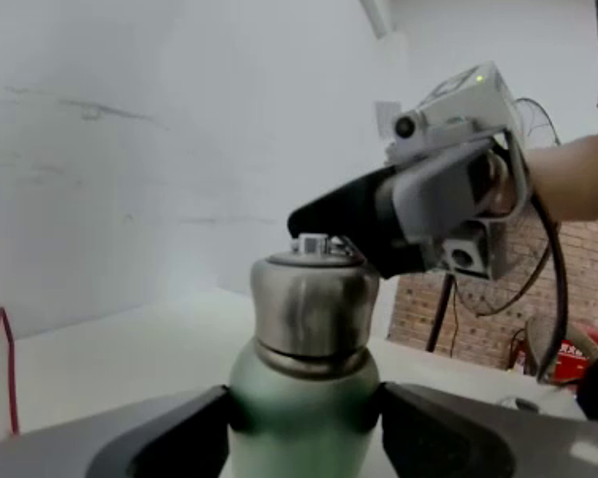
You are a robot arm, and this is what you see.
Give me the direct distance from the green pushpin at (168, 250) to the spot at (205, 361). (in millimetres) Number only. Not in the image.
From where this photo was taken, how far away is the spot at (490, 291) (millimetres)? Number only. 1138
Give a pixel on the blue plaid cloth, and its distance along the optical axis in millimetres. Blue plaid cloth not visible.
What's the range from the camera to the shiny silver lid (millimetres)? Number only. 88
